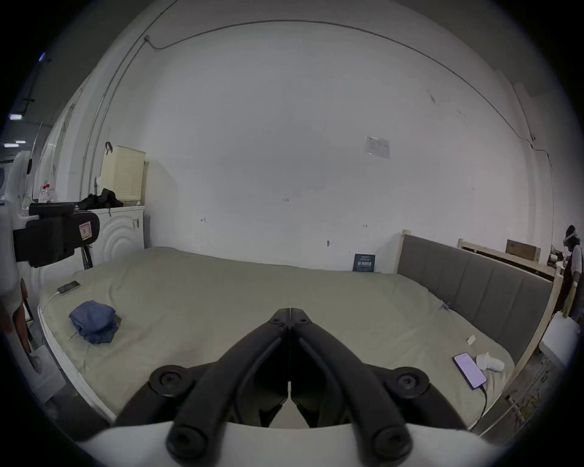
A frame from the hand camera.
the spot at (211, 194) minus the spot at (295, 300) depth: 48.9 centimeters
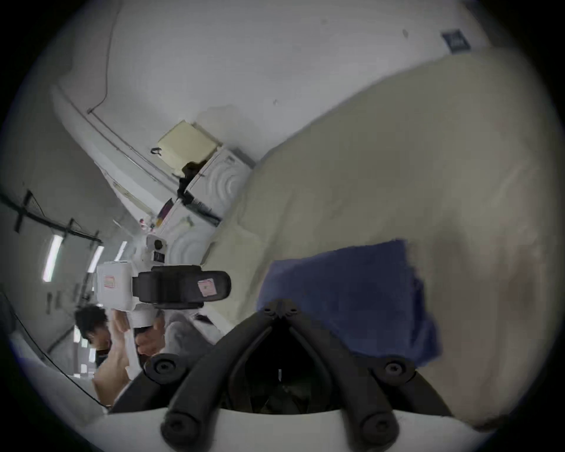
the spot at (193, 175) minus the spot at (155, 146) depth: -49.1 centimeters
